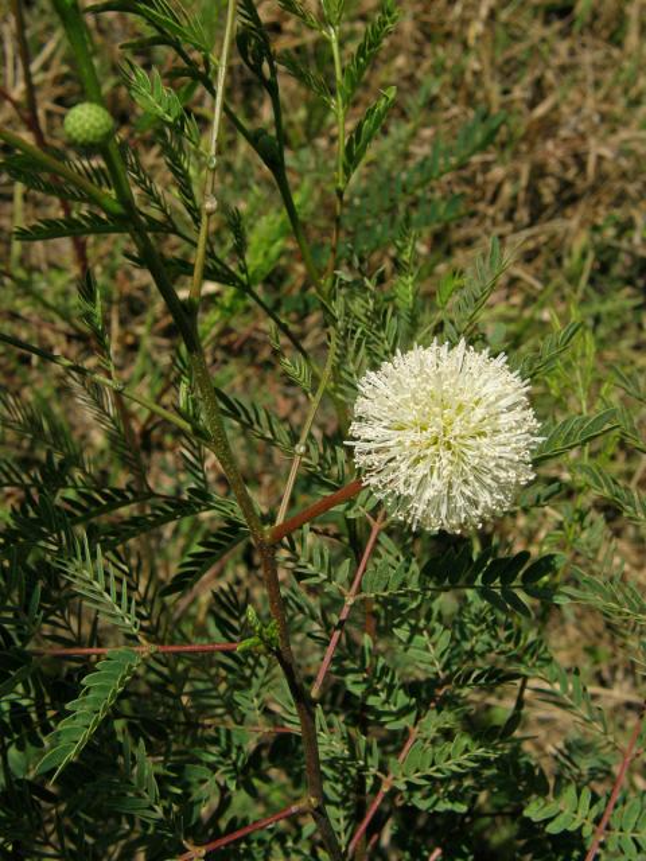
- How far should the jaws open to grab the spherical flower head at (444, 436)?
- 1.0 in
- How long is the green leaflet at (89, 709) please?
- 0.7 in
